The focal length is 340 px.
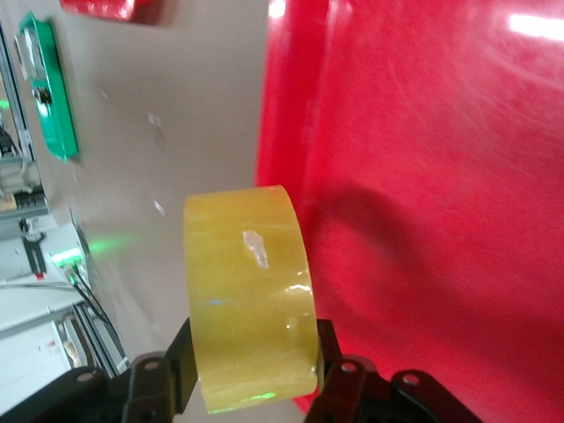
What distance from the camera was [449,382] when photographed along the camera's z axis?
20.2 centimetres

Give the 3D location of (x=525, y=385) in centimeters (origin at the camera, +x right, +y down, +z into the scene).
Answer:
(12.1, 8.7, 17.0)

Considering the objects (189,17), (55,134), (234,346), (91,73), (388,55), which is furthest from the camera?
(55,134)

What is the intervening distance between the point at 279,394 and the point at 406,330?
4.53 inches

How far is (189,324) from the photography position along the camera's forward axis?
0.483 ft

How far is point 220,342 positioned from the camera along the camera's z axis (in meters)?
0.125

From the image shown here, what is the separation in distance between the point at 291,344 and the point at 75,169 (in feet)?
3.217

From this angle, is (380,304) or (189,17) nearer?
(380,304)

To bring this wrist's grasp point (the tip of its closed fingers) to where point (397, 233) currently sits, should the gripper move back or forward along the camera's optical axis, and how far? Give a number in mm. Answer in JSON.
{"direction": "forward", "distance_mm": 41}

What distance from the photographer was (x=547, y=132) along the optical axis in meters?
0.139

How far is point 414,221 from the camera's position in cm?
19.5

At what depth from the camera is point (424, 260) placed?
196 mm

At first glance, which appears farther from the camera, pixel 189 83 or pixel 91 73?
pixel 91 73

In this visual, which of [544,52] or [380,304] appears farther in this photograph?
[380,304]

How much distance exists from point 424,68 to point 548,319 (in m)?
0.133

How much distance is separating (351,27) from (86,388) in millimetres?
209

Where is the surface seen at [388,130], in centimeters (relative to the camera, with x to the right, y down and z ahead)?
(5.9, -4.7, 19.3)

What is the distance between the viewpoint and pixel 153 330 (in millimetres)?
702

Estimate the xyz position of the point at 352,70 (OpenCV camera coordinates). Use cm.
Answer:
(4.0, -8.4, 20.1)

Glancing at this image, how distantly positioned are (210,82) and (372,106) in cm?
18.5

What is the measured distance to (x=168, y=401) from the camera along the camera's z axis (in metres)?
0.093

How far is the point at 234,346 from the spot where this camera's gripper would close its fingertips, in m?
0.040

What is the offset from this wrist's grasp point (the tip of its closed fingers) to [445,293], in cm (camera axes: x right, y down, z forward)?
(10.2, -1.4, 2.7)

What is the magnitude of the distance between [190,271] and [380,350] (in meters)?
0.167

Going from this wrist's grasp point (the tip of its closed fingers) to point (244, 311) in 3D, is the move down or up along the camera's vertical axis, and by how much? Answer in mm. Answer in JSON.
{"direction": "up", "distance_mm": 23}

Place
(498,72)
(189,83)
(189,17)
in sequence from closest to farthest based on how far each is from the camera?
(498,72)
(189,17)
(189,83)

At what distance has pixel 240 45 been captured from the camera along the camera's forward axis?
27.7cm
